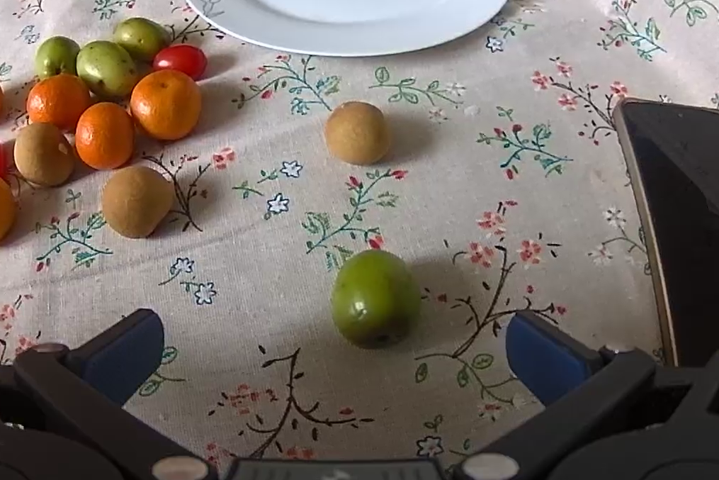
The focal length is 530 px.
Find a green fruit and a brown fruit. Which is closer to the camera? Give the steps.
Green fruit: pixel (375, 301), depth ≈ 16.4 cm
Brown fruit: pixel (138, 196), depth ≈ 19.5 cm
Depths: 16.4 < 19.5
Answer: green fruit
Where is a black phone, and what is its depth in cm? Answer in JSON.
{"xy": [713, 257], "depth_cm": 18.4}
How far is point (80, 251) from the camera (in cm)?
20.4
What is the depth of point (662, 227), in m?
0.19
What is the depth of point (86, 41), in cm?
27.8
